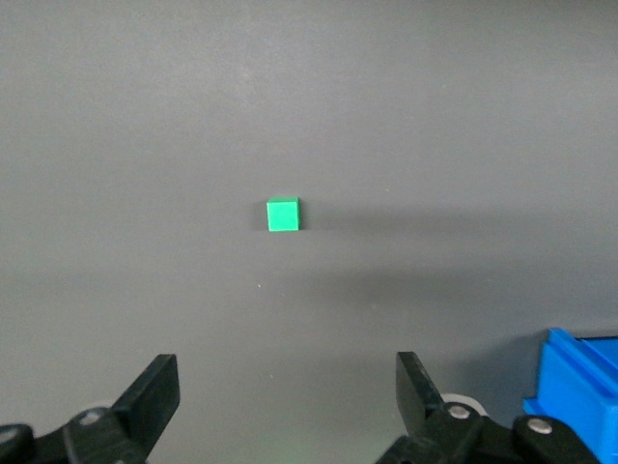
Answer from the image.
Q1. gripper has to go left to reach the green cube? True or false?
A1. true

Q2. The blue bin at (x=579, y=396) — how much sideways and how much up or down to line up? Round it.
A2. right 13in, down 6in

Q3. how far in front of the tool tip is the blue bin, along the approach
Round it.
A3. 10in

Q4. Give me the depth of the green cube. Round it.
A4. 18in

